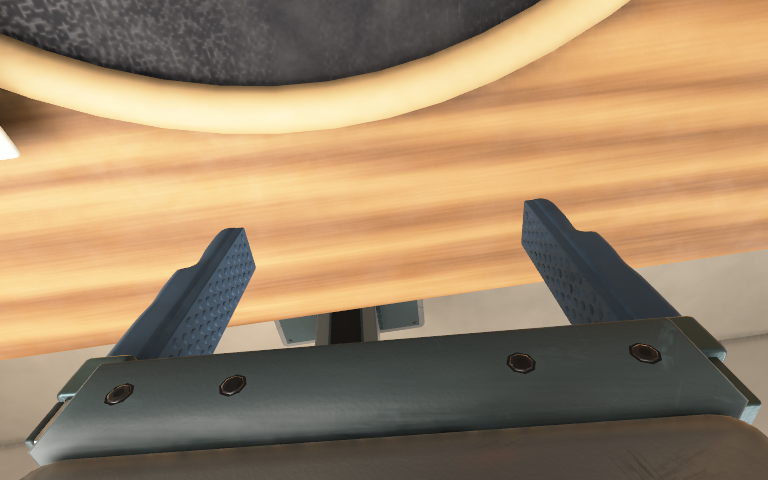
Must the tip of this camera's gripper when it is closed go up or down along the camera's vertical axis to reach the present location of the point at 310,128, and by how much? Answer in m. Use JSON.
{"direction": "up", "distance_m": 0.093}

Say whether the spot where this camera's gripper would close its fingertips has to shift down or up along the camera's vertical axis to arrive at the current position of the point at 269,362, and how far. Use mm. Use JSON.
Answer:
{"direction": "down", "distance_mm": 25}

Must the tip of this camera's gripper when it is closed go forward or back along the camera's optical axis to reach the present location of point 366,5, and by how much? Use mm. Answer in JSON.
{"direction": "forward", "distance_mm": 151}

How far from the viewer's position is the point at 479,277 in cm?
49.4

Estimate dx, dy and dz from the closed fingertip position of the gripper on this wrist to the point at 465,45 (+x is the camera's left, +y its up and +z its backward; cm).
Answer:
(-6.5, 15.4, -15.8)

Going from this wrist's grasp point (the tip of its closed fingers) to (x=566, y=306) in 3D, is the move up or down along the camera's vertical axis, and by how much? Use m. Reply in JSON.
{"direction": "down", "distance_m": 0.022}

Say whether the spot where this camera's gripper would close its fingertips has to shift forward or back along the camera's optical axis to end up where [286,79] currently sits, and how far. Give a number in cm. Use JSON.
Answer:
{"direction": "forward", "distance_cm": 17.6}

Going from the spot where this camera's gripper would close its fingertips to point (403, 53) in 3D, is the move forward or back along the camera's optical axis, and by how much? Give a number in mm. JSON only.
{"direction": "forward", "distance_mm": 173}

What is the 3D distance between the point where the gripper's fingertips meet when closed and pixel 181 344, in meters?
0.083

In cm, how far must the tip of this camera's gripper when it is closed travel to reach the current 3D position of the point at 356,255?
30.0

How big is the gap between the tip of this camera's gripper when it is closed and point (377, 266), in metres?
0.310

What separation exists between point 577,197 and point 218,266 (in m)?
0.411

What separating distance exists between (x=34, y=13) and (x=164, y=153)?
0.425ft

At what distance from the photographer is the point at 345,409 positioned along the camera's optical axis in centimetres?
6.4

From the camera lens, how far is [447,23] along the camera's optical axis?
0.327 metres

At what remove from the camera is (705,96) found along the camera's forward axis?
39.1cm

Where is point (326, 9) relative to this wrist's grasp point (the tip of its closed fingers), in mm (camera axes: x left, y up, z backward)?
(45, 178, -151)

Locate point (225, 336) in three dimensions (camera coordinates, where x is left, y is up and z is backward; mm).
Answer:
(591, -360, -1499)

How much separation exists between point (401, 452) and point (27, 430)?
2.370m

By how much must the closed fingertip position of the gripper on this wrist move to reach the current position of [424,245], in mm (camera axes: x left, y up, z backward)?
(-46, -8, -297)
